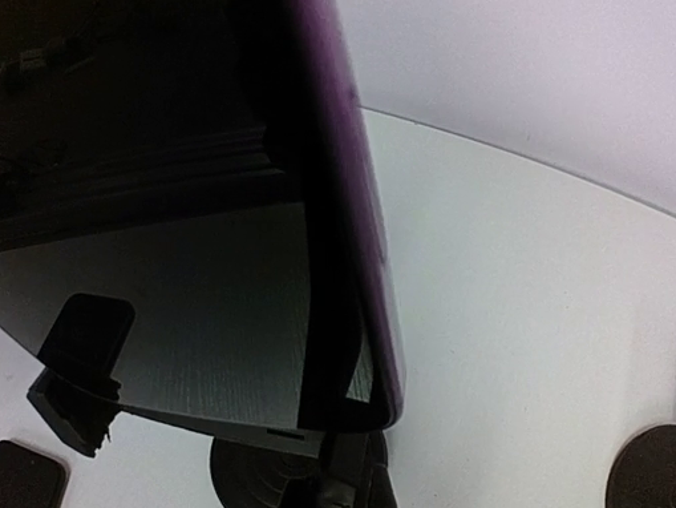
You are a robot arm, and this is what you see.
the depth at the spot at pixel (667, 209)?
0.437 m

What's the additional depth of the spot at pixel (437, 113) compared with the spot at pixel (514, 395)?
0.210 m

Compute the depth of the spot at pixel (517, 97) in camera coordinates.
0.444 m

Nearer to camera: the spot at pixel (460, 39), or the spot at pixel (140, 459)?
The spot at pixel (140, 459)

